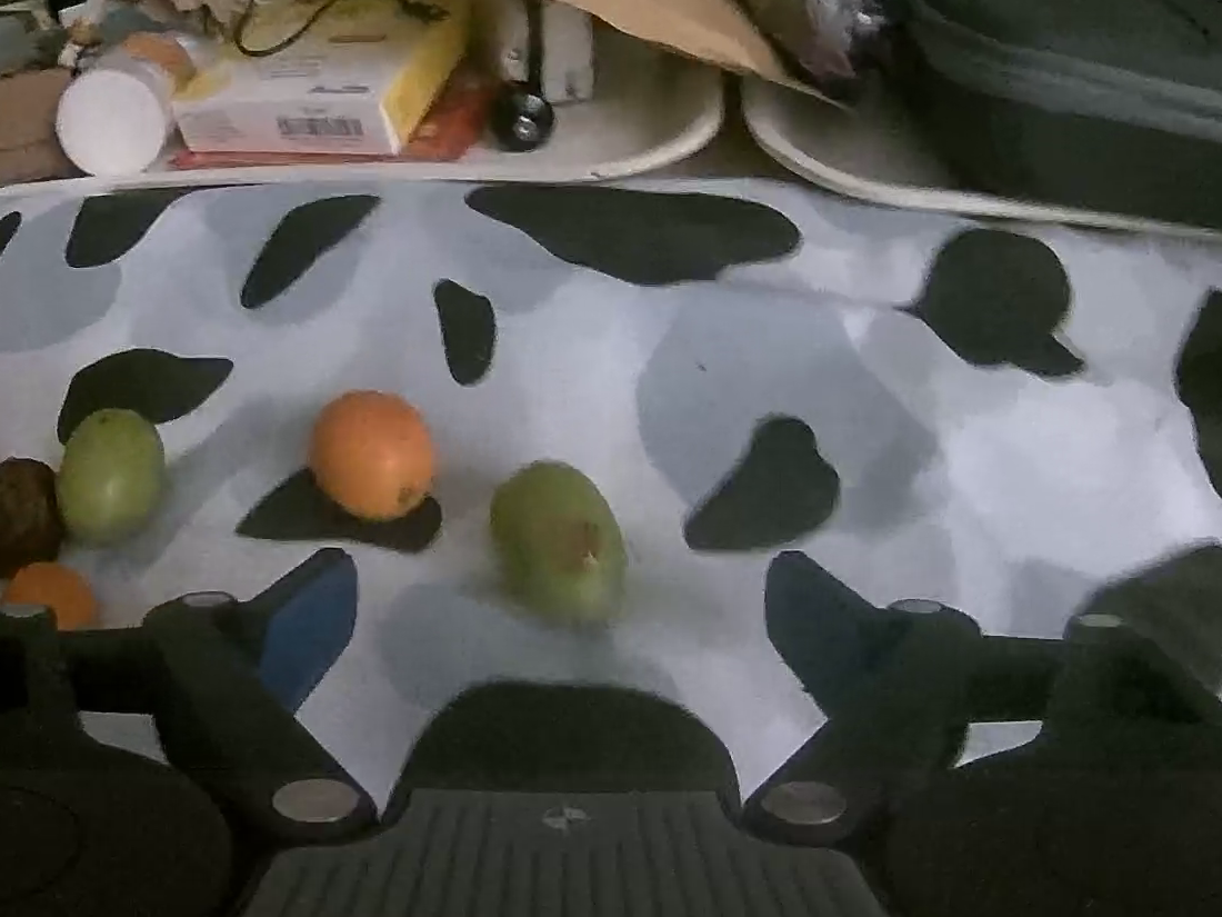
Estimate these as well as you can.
(1) Find the true width of the green fruit at (557, 555). [m]
Solution: 0.028 m.
(2) Tell me the distance from the viewpoint to the green fruit at (557, 555). [m]
Solution: 0.169 m.
